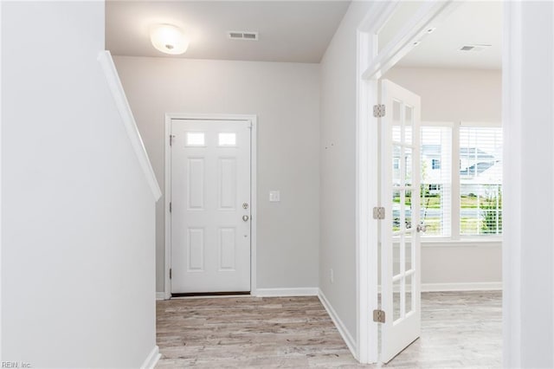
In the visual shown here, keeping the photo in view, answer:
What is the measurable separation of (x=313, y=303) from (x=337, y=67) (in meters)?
2.46

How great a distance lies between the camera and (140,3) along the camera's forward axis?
8.08ft

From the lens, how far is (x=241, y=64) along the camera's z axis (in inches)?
143

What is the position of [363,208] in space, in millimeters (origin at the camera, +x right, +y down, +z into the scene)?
(619, 171, 2203)

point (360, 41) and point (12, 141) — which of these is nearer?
point (12, 141)

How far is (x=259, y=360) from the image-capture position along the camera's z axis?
2207 mm

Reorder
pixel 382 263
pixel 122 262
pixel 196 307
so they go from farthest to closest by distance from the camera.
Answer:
pixel 196 307 → pixel 382 263 → pixel 122 262

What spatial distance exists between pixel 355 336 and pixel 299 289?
1.39 meters

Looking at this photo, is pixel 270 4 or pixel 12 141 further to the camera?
pixel 270 4

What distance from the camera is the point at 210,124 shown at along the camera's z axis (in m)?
3.59

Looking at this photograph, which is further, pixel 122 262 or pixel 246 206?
pixel 246 206

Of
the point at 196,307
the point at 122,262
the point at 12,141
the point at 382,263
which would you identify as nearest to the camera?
the point at 12,141

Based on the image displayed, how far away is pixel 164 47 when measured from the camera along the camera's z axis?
290 cm

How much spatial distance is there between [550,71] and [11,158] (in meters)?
1.57

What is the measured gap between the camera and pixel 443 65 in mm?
3672

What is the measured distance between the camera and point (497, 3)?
245 centimetres

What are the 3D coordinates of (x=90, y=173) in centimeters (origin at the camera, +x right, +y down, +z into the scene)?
(-85, -5, 140)

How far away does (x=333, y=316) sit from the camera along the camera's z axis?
9.45 ft

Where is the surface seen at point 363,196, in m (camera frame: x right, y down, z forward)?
(0.63, 0.08, 2.21)

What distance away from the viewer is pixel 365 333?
217 centimetres

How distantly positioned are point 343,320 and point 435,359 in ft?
2.33

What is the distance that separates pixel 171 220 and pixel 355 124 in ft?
7.74

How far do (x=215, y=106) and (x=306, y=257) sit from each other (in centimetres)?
210
